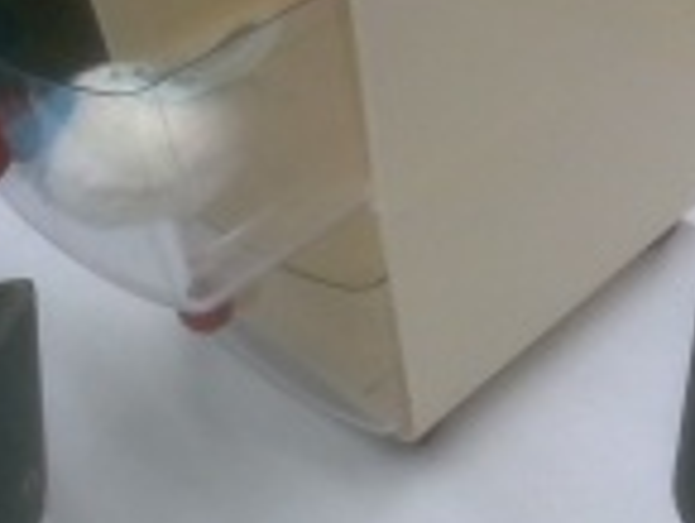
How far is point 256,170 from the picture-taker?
0.228 meters

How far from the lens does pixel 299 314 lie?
29.3cm

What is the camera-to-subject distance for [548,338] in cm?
36.0

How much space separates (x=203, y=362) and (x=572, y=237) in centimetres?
13.8

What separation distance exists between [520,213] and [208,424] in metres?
0.128

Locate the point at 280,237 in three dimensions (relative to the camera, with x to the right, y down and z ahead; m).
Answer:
(-0.016, -0.005, 0.243)

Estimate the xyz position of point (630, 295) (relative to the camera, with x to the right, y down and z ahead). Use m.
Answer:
(0.097, 0.012, 0.371)

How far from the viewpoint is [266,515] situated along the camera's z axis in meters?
0.319

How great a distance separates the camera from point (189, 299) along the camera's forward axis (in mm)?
234

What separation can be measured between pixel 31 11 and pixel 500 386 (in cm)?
18.8

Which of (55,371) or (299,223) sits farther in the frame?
(55,371)

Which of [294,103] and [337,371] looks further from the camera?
[337,371]

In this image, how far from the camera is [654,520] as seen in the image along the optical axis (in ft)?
0.986

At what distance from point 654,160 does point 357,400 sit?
123 mm

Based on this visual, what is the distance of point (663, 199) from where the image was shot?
35.7cm

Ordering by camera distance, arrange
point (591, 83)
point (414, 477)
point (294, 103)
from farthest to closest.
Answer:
point (414, 477), point (591, 83), point (294, 103)

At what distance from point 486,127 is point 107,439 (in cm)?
17.2

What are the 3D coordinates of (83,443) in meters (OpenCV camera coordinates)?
(-0.091, 0.063, 0.351)

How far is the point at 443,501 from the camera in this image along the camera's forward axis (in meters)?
0.314

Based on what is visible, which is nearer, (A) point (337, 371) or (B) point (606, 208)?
(A) point (337, 371)

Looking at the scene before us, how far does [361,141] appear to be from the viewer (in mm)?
246

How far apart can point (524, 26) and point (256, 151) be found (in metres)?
0.084

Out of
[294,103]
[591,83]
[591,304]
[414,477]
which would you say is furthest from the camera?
[591,304]
